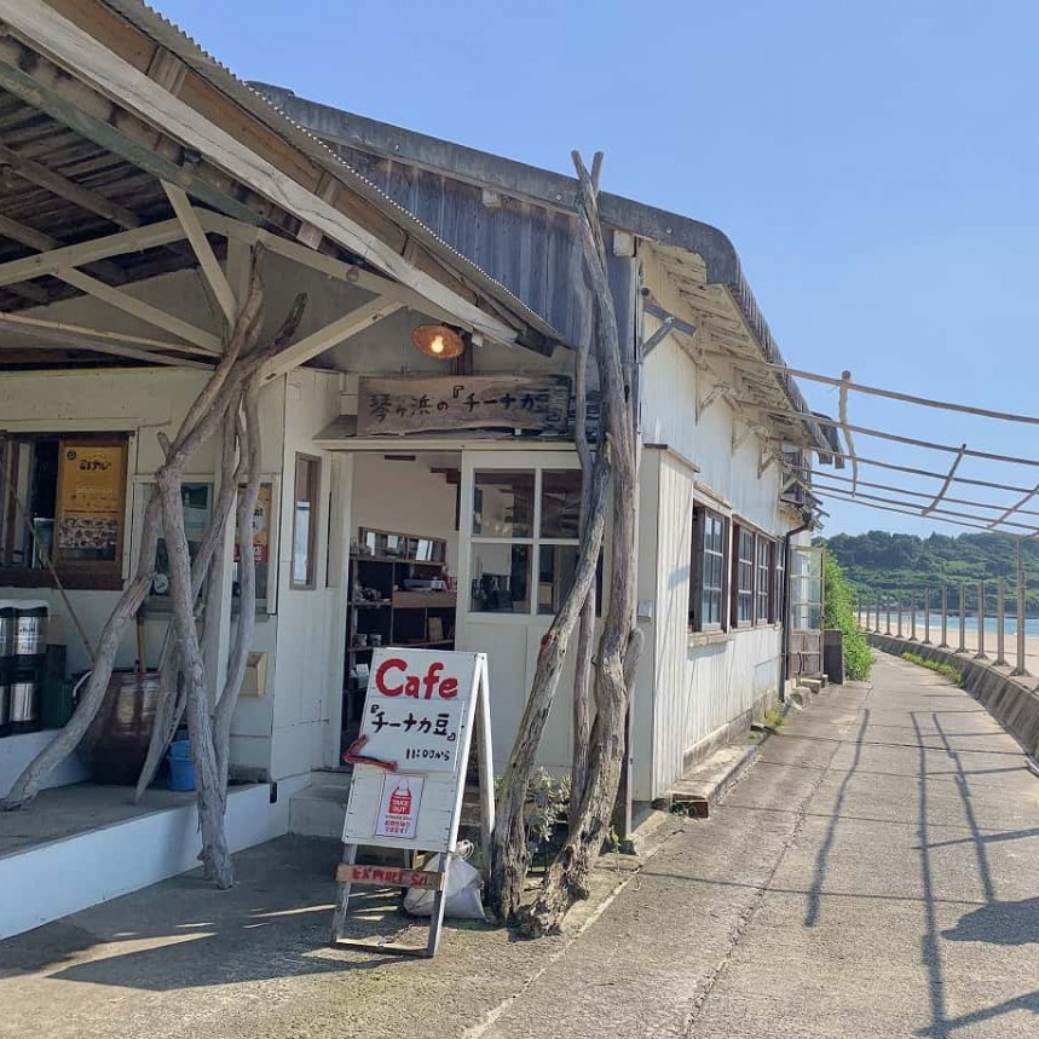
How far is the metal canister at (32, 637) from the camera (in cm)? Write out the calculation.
Edges: (32, 606), (29, 670)
Real span: about 39.1 cm
Apparent span = sqrt((32 - 29)^2 + (670 - 606)^2) = 64 px
Focal length: about 1060 px
Distance = focal length * real span / apparent span = 1060 * 39.1 / 64 = 647.6 cm
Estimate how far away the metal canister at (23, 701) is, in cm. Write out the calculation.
Edges: (24, 676), (23, 732)
Real span: about 33.7 cm
Apparent span = sqrt((24 - 23)^2 + (732 - 676)^2) = 56 px
Distance = focal length * real span / apparent span = 1060 * 33.7 / 56 = 637.9 cm
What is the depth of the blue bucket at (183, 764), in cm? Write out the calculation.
Edges: (182, 735), (183, 792)
Real span: about 34.1 cm
Apparent span = sqrt((183 - 182)^2 + (792 - 735)^2) = 57 px
Distance = focal length * real span / apparent span = 1060 * 34.1 / 57 = 634.1 cm
